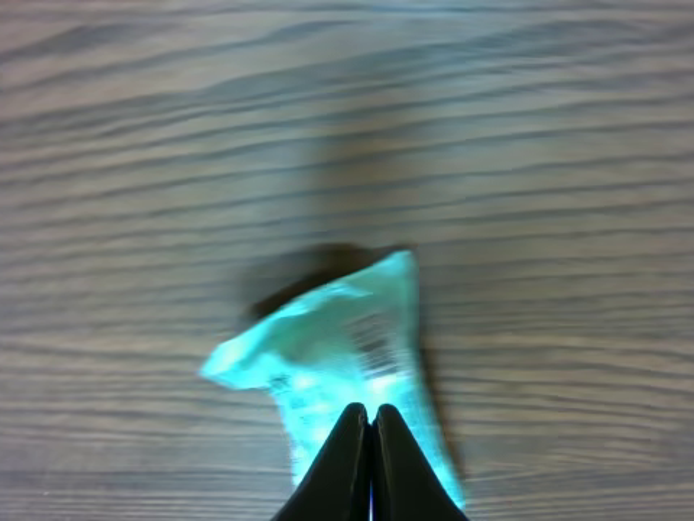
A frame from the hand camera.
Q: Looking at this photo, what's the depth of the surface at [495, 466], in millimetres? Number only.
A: 217
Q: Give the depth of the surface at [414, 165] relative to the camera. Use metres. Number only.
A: 0.173
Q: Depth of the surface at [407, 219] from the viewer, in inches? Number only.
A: 7.1
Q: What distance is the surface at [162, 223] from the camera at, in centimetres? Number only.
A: 18.6
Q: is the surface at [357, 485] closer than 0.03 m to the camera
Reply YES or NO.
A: NO
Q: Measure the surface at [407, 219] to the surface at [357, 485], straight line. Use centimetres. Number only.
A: 12.5
